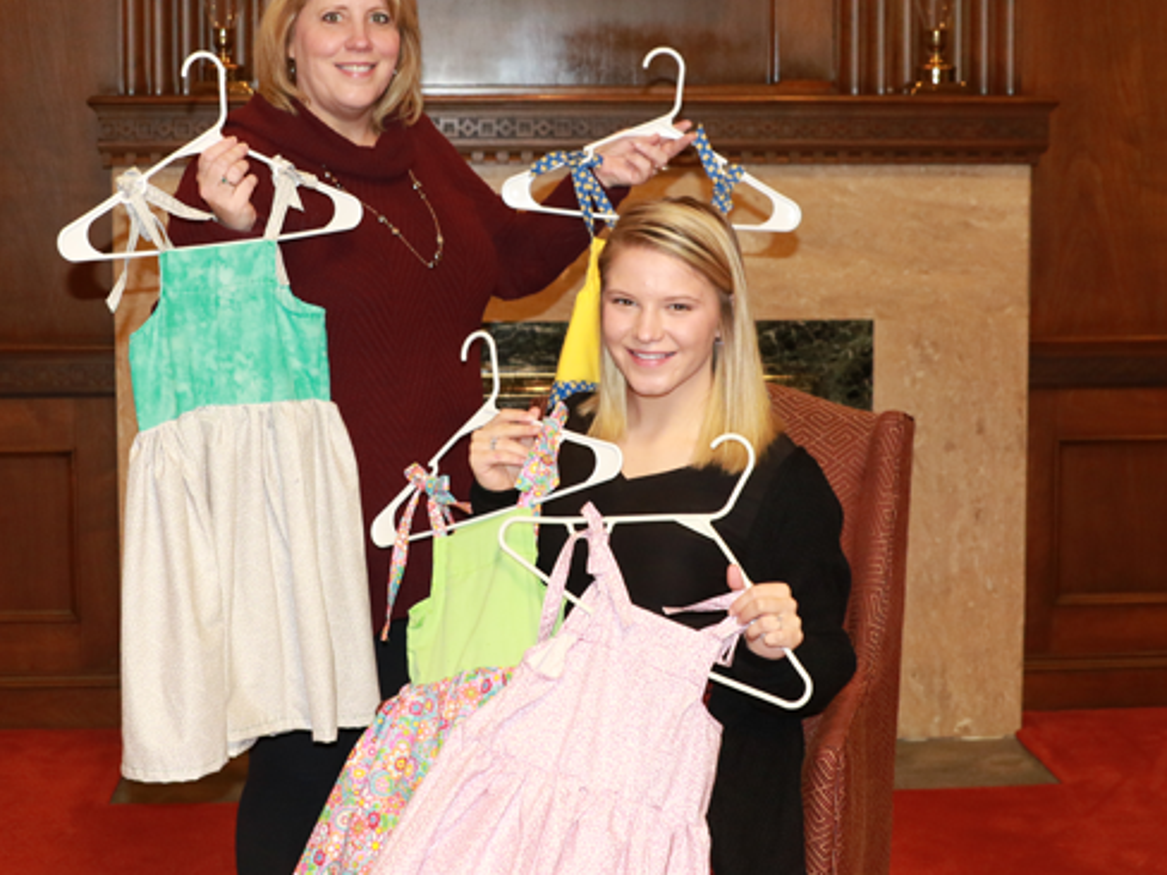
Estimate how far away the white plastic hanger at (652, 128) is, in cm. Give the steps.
Edges: (512, 208), (682, 55)
Actual span ≈ 35.8 cm
Apparent span = √((682 - 512)² + (208 - 55)²) = 229 px
Focal length ≈ 1420 px
Depth = focal length × actual span / apparent span = 1420 × 35.8 / 229 = 222.0 cm
